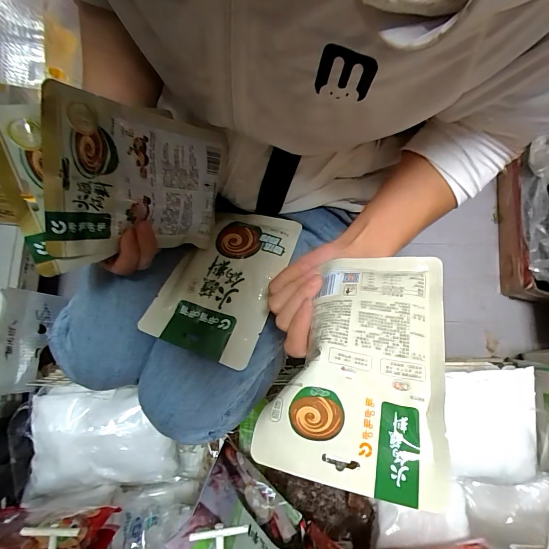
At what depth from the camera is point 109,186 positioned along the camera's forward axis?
11.16 inches

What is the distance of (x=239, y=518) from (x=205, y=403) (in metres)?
0.12

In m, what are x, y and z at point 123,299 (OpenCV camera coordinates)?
(-0.164, 0.027, 0.366)

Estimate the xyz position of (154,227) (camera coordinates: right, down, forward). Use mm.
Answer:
(-115, -45, 325)

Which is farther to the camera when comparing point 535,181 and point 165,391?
point 535,181

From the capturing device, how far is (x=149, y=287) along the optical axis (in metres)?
0.38

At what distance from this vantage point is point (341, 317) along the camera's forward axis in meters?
0.27

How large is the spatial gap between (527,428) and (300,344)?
49.3cm

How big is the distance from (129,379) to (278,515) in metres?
0.25

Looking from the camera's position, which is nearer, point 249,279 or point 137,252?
point 137,252

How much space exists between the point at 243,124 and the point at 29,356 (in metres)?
0.56

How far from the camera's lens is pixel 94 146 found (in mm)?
267

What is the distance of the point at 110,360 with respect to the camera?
0.36 meters

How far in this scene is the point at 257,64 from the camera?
0.26 meters

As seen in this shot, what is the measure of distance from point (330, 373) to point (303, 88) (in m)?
0.22

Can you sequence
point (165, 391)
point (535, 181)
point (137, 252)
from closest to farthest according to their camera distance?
point (137, 252) < point (165, 391) < point (535, 181)

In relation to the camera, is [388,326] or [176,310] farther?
[176,310]

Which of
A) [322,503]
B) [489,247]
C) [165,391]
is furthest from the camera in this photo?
[489,247]

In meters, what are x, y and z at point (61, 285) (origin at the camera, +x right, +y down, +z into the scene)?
(-0.510, 0.025, 0.813)

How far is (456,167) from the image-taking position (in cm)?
32.2

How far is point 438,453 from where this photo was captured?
209 millimetres

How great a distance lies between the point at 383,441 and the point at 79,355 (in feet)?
1.04

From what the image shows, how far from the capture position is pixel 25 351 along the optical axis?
58.2 centimetres
